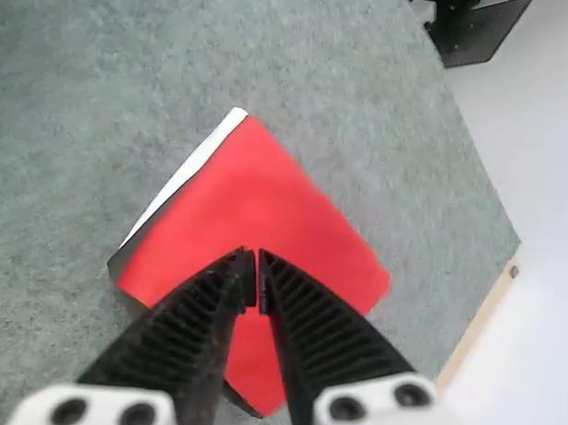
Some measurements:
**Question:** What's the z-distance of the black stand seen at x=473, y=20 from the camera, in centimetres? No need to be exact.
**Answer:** ~128 cm

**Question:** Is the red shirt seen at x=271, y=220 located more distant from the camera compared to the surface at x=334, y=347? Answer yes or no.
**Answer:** yes

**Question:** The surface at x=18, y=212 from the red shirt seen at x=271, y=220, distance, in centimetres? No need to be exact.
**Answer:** ~16 cm

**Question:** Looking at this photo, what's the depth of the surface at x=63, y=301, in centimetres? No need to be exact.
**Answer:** ~29 cm

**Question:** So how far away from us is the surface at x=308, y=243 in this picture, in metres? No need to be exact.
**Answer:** ~0.32 m

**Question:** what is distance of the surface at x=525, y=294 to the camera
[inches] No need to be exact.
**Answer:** ~22 in

